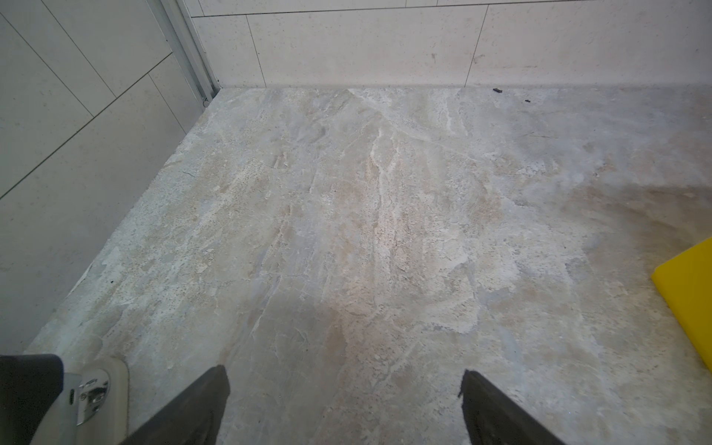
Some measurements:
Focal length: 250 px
does the spot at pixel (184, 109) sit further than 200mm away from the lens Yes.
closer one? the spot at pixel (479, 362) / the spot at pixel (249, 211) It looks like the spot at pixel (479, 362) is nearer.
Could you figure out which of the spot at pixel (155, 202) and the spot at pixel (55, 400) is farther away? The spot at pixel (155, 202) is deeper.
